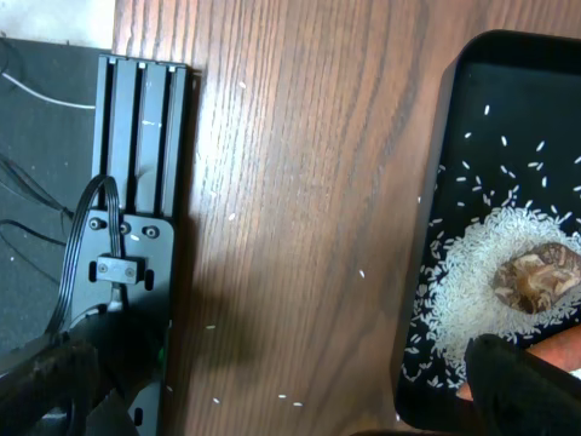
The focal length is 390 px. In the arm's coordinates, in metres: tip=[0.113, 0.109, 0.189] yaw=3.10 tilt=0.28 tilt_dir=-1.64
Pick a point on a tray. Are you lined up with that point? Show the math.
Tray: pixel (568, 95)
Going straight down, the gripper lands at: (279, 217)
Gap right in the image ≈ 0.198 m
Gap up in the image ≈ 0.089 m
Image right, in the arm's axes = (cos(yaw), sin(yaw)) = (cos(3.10), sin(3.10)) = (-0.999, 0.042)
Image up, in the arm's axes = (-sin(yaw), cos(yaw)) = (-0.042, -0.999)
Move = gap right · image right + gap up · image up = 0.198 · (-0.999, 0.042) + 0.089 · (-0.042, -0.999) = (-0.202, -0.081) m
Goal = tip + move = (0.113, 0.109) + (-0.202, -0.081) = (-0.089, 0.028) m
Length of the move = √((-0.202)² + (-0.081)²) = 0.218 m
Lined up (within 0.02 m)? 0.218 ≥ 0.02, so no
